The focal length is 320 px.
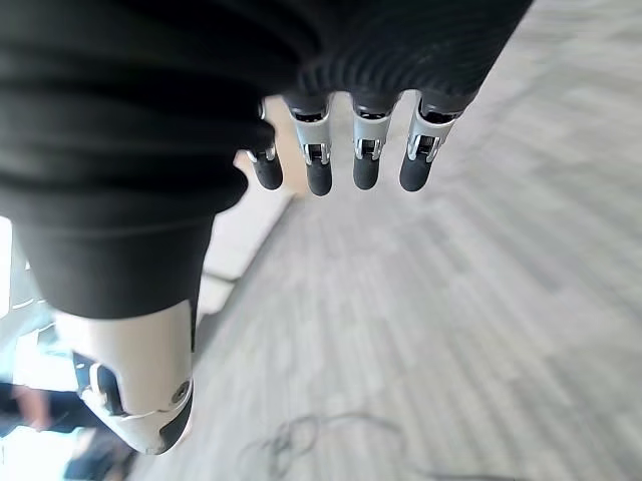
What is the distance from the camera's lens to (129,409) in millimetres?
221

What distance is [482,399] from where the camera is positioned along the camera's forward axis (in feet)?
2.45

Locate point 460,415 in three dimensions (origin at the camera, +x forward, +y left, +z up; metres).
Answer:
(0.771, -0.376, -0.390)

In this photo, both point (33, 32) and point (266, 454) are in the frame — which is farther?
point (266, 454)

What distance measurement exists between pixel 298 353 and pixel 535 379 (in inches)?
36.43

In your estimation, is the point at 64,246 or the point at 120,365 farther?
the point at 120,365

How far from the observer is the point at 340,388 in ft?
3.75

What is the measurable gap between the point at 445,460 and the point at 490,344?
298 millimetres

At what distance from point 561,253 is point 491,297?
0.18 m

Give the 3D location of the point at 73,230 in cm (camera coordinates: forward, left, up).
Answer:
(6.8, 5.0, 0.5)

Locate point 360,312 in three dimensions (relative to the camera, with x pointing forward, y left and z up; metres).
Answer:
(1.188, -0.206, -0.216)

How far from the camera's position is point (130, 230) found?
2.74 inches

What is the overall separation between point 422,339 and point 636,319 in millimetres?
459

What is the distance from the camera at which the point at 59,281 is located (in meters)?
0.12

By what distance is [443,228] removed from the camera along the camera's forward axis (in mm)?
1004

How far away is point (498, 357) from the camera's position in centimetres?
74.9

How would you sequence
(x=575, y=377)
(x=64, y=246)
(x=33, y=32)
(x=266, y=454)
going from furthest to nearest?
(x=266, y=454), (x=575, y=377), (x=64, y=246), (x=33, y=32)

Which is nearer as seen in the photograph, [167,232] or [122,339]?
[167,232]

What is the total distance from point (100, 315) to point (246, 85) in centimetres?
12.3

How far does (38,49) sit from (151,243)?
0.05 meters

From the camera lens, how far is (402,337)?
994 millimetres

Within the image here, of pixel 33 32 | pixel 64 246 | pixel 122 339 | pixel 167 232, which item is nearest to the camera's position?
pixel 33 32

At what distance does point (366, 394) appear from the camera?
1032mm
